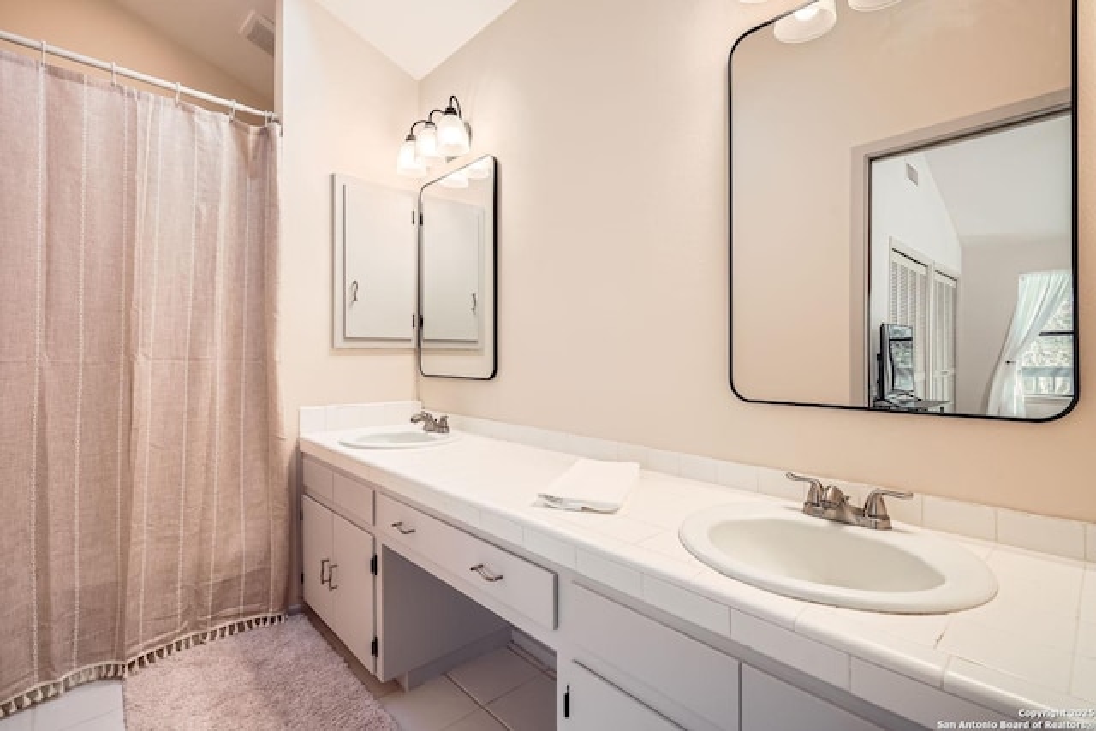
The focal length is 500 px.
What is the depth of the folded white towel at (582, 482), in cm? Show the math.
Opposite edges: (540, 492), (627, 500)
Real size ≈ 20.6 cm
Apparent size = √((627 - 540)² + (500 - 492)²) = 87 px
Distance from the camera = focal length · real size / apparent size = 500 · 20.6 / 87 = 118.4 cm
